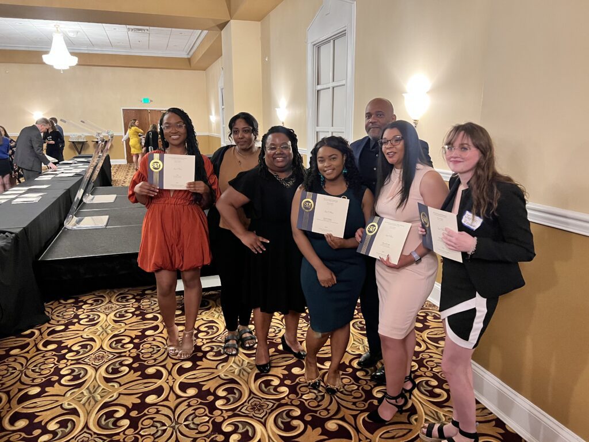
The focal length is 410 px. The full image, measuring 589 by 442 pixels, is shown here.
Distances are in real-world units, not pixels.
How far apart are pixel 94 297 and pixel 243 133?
2183 millimetres

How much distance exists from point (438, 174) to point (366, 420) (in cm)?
124

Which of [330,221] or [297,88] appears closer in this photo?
[330,221]

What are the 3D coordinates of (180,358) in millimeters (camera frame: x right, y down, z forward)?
(-722, 868, 2602)

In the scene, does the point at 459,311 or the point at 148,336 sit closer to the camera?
the point at 459,311

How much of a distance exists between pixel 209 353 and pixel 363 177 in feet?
4.90

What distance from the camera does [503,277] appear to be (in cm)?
154

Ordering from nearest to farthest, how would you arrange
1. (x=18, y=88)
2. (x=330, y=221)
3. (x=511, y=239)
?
(x=511, y=239), (x=330, y=221), (x=18, y=88)

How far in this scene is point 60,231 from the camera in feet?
13.7

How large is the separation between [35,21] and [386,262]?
10797 mm

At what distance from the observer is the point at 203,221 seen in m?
2.44

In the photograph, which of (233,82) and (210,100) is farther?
(210,100)

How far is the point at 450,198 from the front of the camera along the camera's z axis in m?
1.67

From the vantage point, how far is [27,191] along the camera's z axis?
15.7ft

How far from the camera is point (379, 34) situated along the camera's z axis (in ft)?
12.8

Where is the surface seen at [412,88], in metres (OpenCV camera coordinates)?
(0.99, -1.11, 3.45)

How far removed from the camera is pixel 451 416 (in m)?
2.05

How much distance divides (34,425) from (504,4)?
9.75ft

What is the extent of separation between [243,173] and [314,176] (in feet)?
1.39

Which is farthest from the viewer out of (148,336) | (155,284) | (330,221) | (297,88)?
(297,88)

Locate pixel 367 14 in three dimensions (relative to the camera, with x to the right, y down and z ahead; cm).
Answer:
(72, -205, 407)

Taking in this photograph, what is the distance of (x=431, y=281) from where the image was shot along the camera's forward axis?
1.83 metres

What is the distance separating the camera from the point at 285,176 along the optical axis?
2.15 meters
